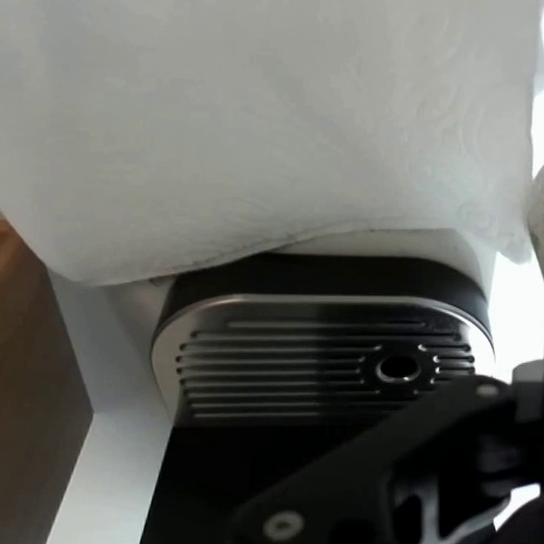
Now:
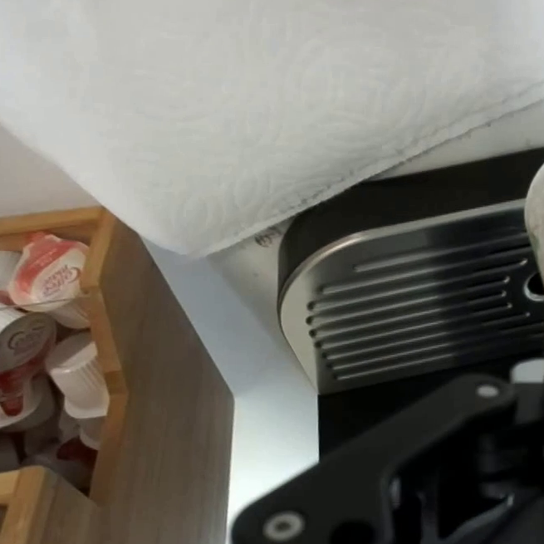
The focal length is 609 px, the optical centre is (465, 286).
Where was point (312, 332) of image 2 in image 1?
[179, 370]
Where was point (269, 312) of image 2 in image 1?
[145, 345]
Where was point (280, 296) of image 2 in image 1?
[156, 332]
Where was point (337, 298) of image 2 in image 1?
[209, 345]
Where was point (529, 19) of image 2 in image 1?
[412, 162]
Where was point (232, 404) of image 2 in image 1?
[89, 420]
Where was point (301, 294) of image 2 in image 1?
[177, 335]
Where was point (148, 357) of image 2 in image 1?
[16, 363]
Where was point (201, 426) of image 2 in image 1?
[51, 436]
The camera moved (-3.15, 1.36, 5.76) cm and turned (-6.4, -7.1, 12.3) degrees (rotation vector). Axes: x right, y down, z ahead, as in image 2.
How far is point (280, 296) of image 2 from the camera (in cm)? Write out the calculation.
Same point in image 1: (156, 332)
Lens distortion: small
With the camera's turn undone = (156, 332) rotated by (6.4, 7.1, -12.3) degrees = (256, 317)
Parallax in x = 256 - 280 = -24 px
Pixels from centre = 256 - 465 = -209 px
Depth = (focal length * move right - pixels from centre * move ahead) / parallax = (609 * (-3.15) - (-209) * 5.76) / (-24) = (-1918.35 - (-1203.84)) / (-24) = -714.51 / (-24) = 29.8 cm
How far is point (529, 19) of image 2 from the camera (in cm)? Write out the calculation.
Same point in image 1: (412, 162)
Lens distortion: small
With the camera's turn undone = (412, 162) rotated by (6.4, 7.1, -12.3) degrees = (454, 97)
Parallax in y = 97 - 19 = 78 px
Pixels from centre = 97 - 286 = -189 px
Depth = (focal length * move down - pixels from centre * move ahead) / parallax = (609 * 1.36 - (-189) * 5.76) / 78 = (828.24 - (-1088.64)) / 78 = 1916.88 / 78 = 24.6 cm
